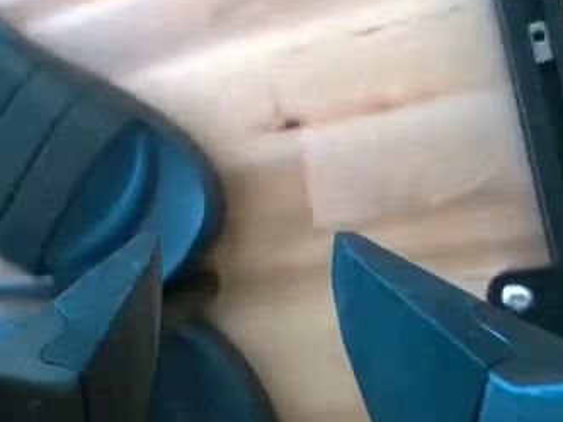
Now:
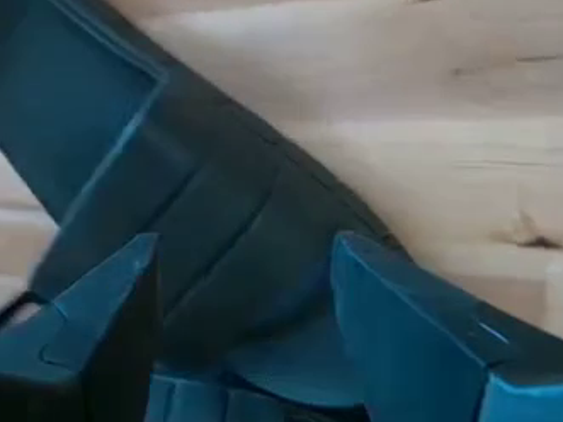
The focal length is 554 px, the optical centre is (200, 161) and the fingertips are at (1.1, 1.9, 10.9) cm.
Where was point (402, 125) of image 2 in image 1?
[190, 59]
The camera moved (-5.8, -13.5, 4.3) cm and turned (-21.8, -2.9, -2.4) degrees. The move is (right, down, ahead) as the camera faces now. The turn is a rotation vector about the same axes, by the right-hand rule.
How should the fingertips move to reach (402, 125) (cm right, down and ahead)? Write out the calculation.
Same point in image 1: (190, 59)
Lens distortion: small
Without the rotation = (190, 59) rotated by (21.8, 2.9, 2.4) degrees = (229, -188)
Parallax in y = -188 − 125 = -313 px
Pixels from centre = -188 − 161 = -349 px
Depth = (focal length × move down − pixels from centre × move ahead) ÷ parallax = (554 × (-13.5) − (-349) × 4.3) ÷ (-313) = (-7479 − (-1500.7)) ÷ (-313) = -5978.3 ÷ (-313) = 19.1 cm
Right of the camera = (x − centre x) × depth ÷ focal length = (402 − 200) × 19.1 ÷ 554 = 7.0 cm
Down from the camera = (y − centre y) × depth ÷ focal length = (125 − 161) × 19.1 ÷ 554 = -1.2 cm
From the fingertips = (right, down, depth) − fingertips = (7.0, -1.2, 19.1) − (1.1, 1.9, 10.9) = (5.9, -3.1, 8.2) cm
Would the fingertips close on that exact spot? no
